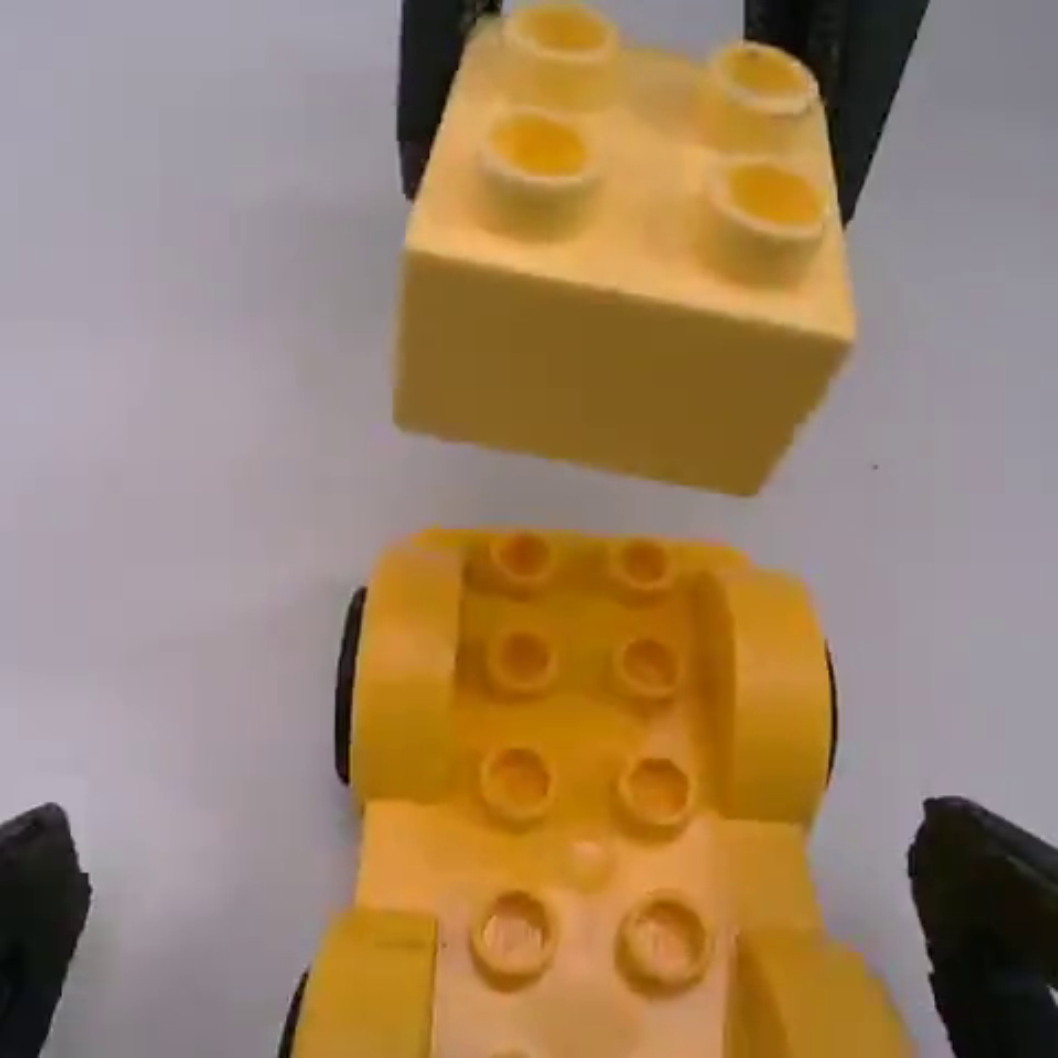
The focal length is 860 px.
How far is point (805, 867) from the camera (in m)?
0.10
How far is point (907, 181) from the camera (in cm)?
23.5
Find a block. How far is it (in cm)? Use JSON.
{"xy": [620, 276], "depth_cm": 6.0}
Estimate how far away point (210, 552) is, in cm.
14.7
